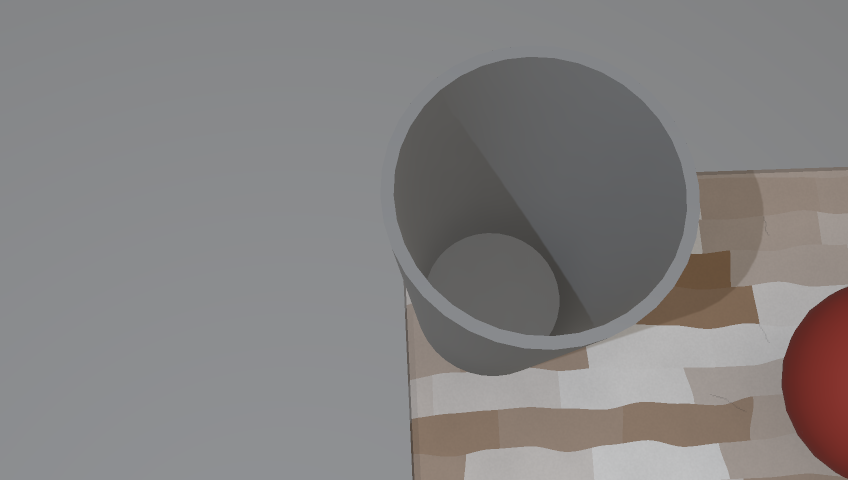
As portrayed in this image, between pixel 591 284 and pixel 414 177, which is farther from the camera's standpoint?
pixel 591 284

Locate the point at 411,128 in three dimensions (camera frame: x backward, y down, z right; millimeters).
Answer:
(-231, -26, -3)

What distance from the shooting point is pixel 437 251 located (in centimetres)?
32.8

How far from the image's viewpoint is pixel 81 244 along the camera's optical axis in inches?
50.00

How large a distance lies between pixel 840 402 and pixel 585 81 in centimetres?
12.2

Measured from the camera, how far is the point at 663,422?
1.070ft

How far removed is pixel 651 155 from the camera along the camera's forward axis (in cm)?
24.2

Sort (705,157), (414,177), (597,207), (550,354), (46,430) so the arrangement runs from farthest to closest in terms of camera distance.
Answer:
(705,157) → (46,430) → (597,207) → (414,177) → (550,354)

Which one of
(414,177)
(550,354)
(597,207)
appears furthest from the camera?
(597,207)

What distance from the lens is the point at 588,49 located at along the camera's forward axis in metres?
1.371

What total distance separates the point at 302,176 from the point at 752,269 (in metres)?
1.006

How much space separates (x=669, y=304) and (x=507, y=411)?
0.066 m

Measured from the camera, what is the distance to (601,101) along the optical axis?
245 millimetres

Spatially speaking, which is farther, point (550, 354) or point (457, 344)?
point (457, 344)

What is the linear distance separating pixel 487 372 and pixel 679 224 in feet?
0.330

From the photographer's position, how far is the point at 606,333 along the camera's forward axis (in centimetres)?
21.8

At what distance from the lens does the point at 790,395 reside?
0.302 m

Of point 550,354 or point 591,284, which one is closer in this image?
point 550,354

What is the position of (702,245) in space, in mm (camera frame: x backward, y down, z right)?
(-343, 2, 96)

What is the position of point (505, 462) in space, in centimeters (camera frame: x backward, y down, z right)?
(-32.1, 7.2, 2.6)

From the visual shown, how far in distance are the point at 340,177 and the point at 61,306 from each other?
1.266 ft

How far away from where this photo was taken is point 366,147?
132.0cm

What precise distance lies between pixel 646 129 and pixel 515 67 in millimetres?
35
